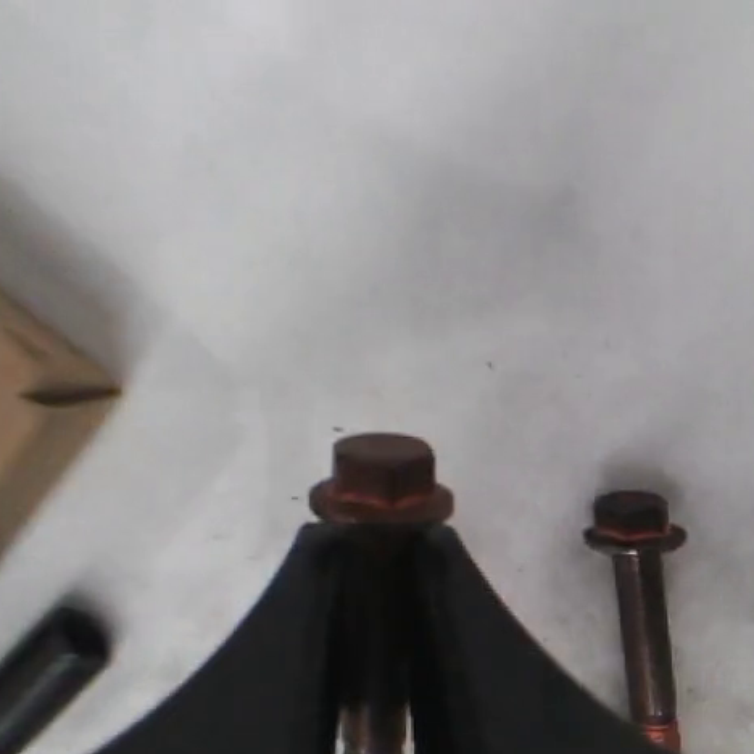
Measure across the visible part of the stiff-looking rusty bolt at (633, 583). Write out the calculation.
Actual span ≈ 4.9 cm
Edge pixels: (631, 713), (636, 492)
Span in the image = √((636 - 631)² + (713 - 492)²) = 221 px
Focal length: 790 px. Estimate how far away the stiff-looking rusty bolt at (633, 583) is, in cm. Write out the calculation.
Distance from the camera = focal length · actual span / span in the image = 790 · 4.9 / 221 = 17.5 cm
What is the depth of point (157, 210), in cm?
18.4
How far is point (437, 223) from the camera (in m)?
0.177
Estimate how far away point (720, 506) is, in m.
0.175
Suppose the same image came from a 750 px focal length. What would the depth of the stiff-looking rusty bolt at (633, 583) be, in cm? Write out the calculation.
Distance from the camera = focal length · actual span / span in the image = 750 · 4.9 / 221 = 16.6 cm
